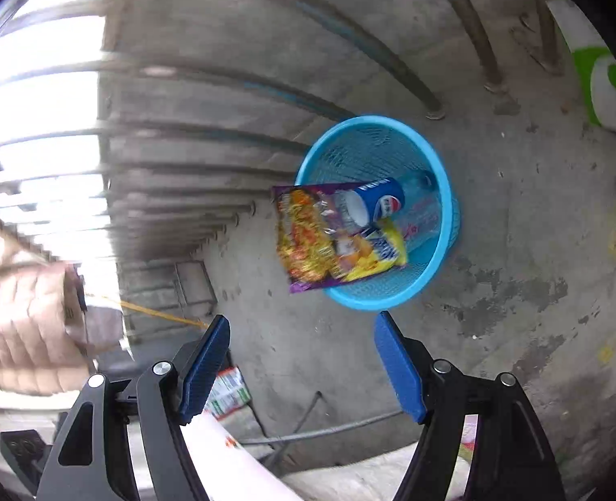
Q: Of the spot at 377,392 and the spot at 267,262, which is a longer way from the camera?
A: the spot at 267,262
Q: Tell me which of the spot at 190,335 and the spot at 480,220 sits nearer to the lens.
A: the spot at 480,220
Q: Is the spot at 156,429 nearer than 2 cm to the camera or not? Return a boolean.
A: false
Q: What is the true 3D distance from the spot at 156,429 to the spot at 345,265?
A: 32.9 cm
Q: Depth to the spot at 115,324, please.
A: 116.4 cm
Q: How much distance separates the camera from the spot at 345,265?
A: 35.7 cm
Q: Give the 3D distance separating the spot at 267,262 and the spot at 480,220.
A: 67.8 cm
